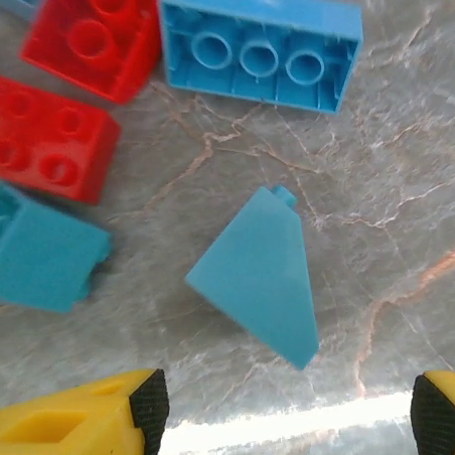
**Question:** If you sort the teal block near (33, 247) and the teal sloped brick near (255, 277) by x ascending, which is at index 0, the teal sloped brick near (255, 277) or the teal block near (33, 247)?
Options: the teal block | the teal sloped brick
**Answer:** the teal block

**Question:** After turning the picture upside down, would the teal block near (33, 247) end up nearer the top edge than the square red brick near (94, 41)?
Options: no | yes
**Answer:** yes

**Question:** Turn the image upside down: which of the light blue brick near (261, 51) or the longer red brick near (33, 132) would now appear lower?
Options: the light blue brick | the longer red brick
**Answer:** the light blue brick

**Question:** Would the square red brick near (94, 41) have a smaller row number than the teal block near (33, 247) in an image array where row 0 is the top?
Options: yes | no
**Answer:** yes

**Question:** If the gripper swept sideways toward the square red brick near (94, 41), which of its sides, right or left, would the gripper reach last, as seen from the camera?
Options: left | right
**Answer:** left

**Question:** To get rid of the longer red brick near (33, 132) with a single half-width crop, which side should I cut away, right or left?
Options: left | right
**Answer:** left

